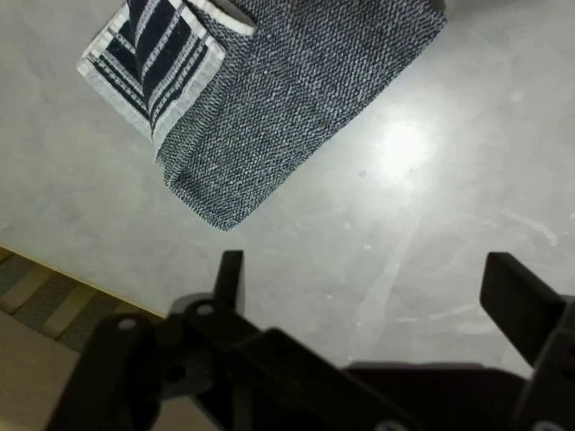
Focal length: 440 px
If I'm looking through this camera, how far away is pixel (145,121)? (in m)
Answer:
Its depth is about 0.387 m.
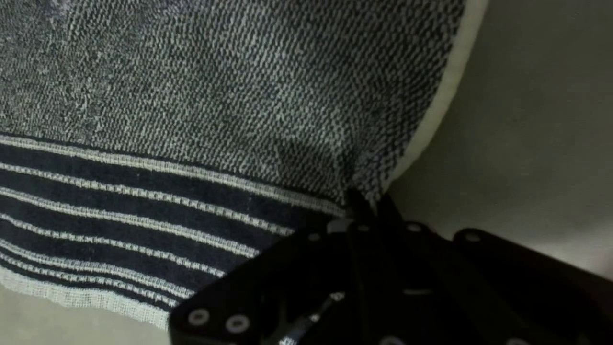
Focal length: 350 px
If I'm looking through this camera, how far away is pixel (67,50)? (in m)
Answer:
Its depth is about 0.220 m.
